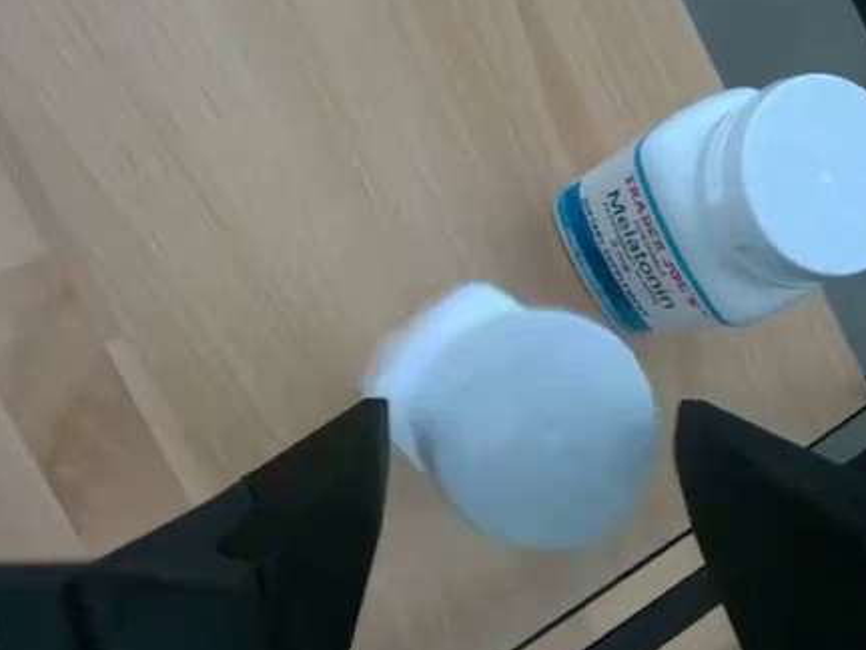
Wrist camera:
Q: How far is it, along the gripper's heading, from the fingertips to the blue-edged label seen at (626, 255)?
A: Approx. 6.4 centimeters
Q: Would the white bottle seen at (746, 205) remain out ahead of the end effector after it moves 1 centimeter forward?
A: Yes
Q: The blue-edged label seen at (626, 255), left or right of the fingertips, and how much?
A: Right by 2.8 centimeters
Q: How far above or below the gripper's pointing line does the white bottle seen at (746, 205) sit in the in-hand camera?
A: Up by 3.4 centimeters
Q: Estimate the left/right move needed to align the gripper with the white bottle seen at (746, 205).
A: Right by 3.9 centimeters
Q: From the hand camera, give the blue-edged label seen at (626, 255)'s vertical offset from the gripper centerline.
A: Up by 1.4 centimeters
